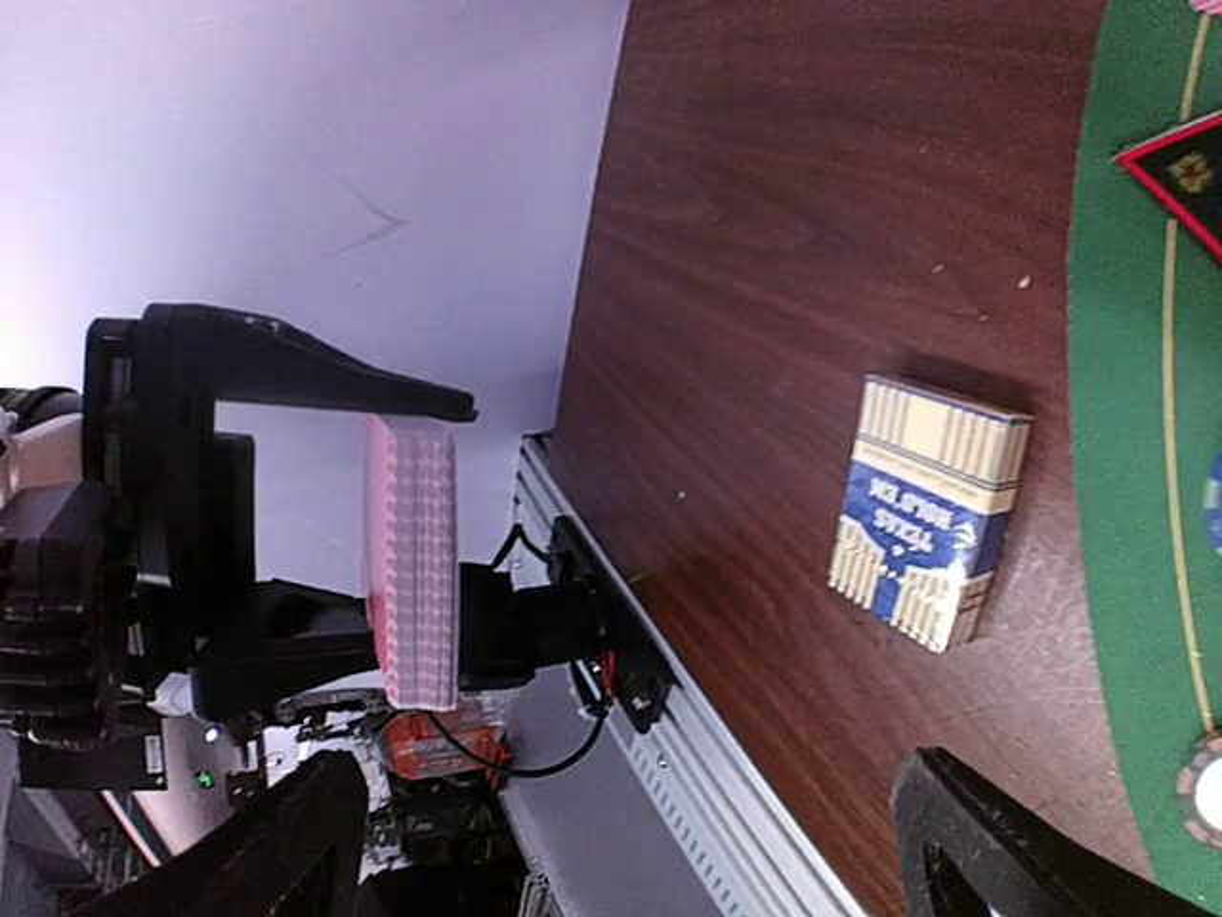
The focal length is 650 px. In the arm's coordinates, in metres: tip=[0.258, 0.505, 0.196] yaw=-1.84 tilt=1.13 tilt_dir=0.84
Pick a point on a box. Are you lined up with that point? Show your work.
Box: at (936, 467)
Spot straight below the gripper: (1091, 610)
Offset right in the image ≈ -0.056 m
Offset up in the image ≈ 0.048 m
Image right, in the arm's axes = (cos(yaw), sin(yaw)) = (cos(-1.84), sin(-1.84)) = (-0.266, -0.964)
Image up, in the arm's axes = (-sin(yaw), cos(yaw)) = (0.964, -0.266)
Move = offset right * image right + offset up * image up = -0.056 * (-0.266, -0.964) + 0.048 * (0.964, -0.266) = (0.061, 0.041) m
Goal = tip + move = (0.258, 0.505) + (0.061, 0.041) = (0.319, 0.546) m
Length of the move = sqrt(0.061^2 + 0.041^2) = 0.073 m
Lined up (within 0.02 m)? 0.073 >= 0.02, so no
